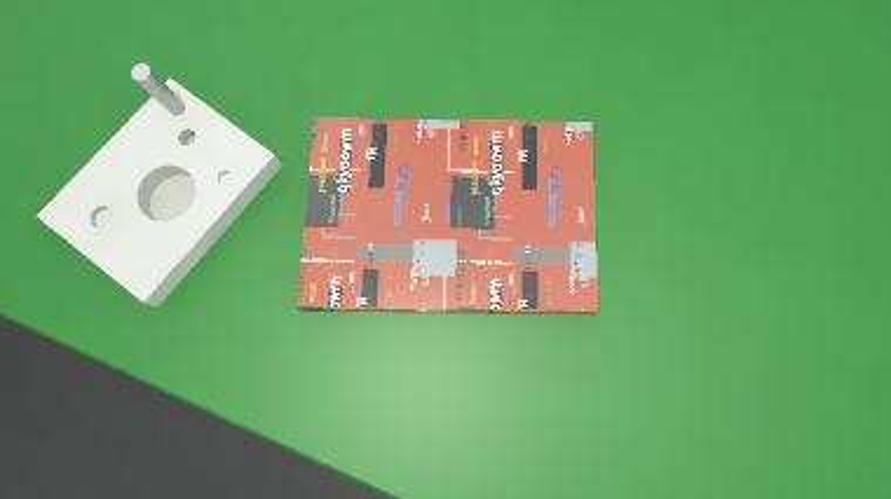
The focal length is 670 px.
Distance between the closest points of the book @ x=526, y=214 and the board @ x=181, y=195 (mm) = 21
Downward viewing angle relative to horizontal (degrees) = 76
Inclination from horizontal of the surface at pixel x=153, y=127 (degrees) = 0
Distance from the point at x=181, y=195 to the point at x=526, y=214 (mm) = 217
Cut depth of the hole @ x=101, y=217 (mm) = 6
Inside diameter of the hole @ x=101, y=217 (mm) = 14
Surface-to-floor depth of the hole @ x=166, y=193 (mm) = 17
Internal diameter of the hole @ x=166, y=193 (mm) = 36
